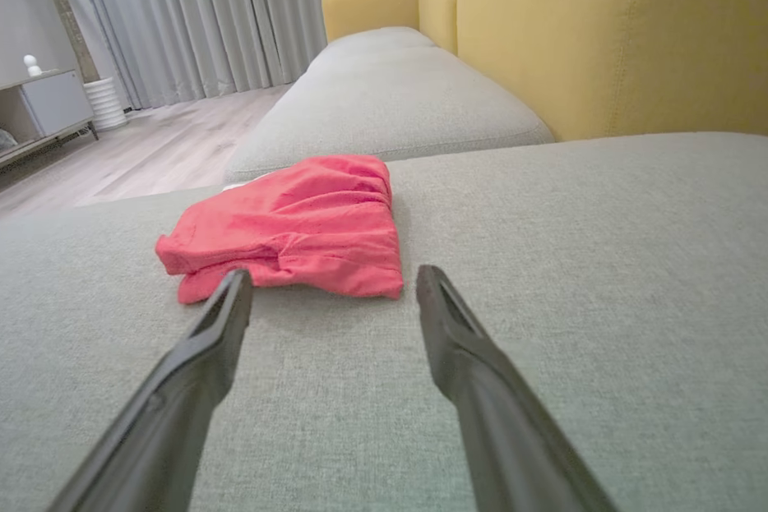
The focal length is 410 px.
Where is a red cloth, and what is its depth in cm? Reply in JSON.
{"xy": [297, 227], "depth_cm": 26.7}
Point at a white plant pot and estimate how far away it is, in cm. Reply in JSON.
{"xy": [103, 98], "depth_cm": 310.8}
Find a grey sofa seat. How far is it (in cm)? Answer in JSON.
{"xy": [647, 260], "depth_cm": 24.0}
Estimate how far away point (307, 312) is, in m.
0.25
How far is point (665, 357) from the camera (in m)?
0.19
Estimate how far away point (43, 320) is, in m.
0.30
